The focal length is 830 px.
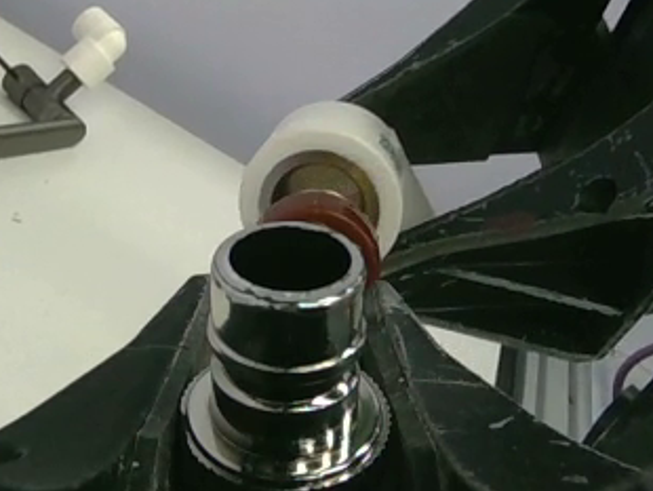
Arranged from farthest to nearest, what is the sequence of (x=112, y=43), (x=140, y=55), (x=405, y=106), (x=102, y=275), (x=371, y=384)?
(x=140, y=55)
(x=112, y=43)
(x=102, y=275)
(x=405, y=106)
(x=371, y=384)

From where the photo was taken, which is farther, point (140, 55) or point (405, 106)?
point (140, 55)

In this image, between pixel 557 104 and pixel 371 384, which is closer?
pixel 371 384

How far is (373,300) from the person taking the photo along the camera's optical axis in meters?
0.134

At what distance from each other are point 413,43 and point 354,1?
0.067 metres

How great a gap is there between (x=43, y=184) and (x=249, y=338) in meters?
0.558

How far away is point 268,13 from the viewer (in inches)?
30.48

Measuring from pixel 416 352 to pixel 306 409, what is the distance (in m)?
0.020

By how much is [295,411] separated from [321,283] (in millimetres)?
21

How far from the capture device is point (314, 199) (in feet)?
0.557

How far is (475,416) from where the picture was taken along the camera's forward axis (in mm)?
89

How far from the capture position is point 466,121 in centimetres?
24.0

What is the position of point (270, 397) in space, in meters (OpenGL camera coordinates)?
(-0.007, -0.017, -0.095)

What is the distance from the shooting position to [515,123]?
24.6cm

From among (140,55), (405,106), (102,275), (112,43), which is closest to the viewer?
(405,106)

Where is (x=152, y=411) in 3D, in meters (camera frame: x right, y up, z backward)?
(-0.019, -0.018, -0.088)

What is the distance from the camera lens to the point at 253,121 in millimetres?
822

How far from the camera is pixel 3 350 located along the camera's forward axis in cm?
46.4

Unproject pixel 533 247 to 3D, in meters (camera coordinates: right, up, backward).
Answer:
(0.050, 0.000, -0.202)

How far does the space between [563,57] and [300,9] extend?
0.574 metres

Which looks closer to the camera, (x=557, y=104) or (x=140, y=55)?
(x=557, y=104)

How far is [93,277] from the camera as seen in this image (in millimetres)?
552

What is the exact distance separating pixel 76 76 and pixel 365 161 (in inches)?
21.48
